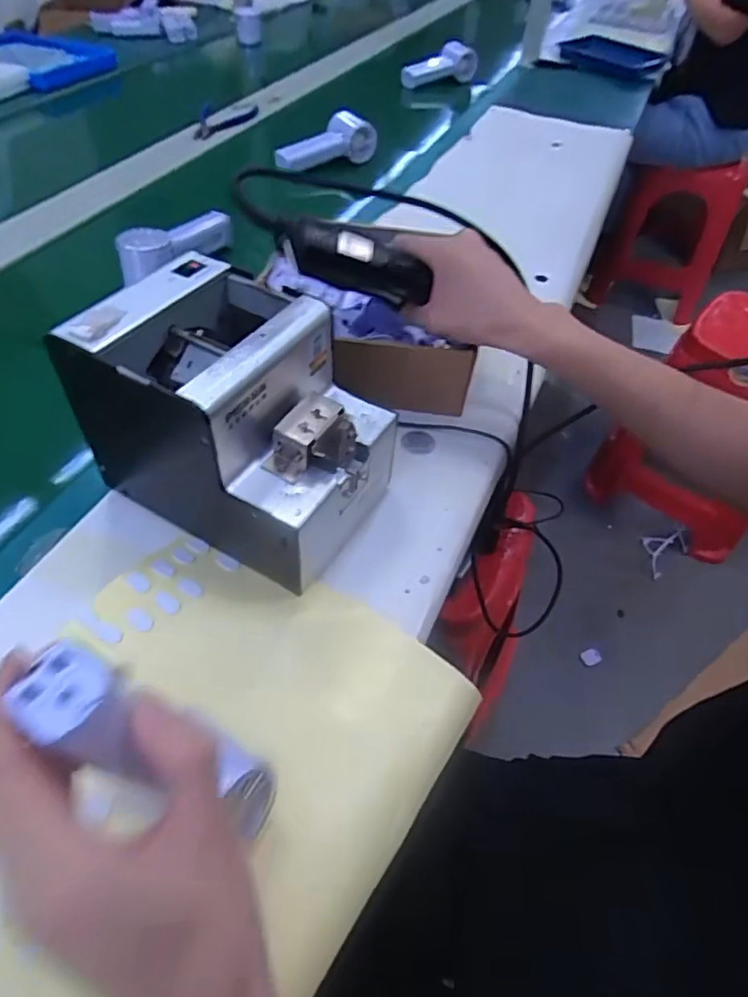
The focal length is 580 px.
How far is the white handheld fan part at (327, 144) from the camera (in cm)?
85.7
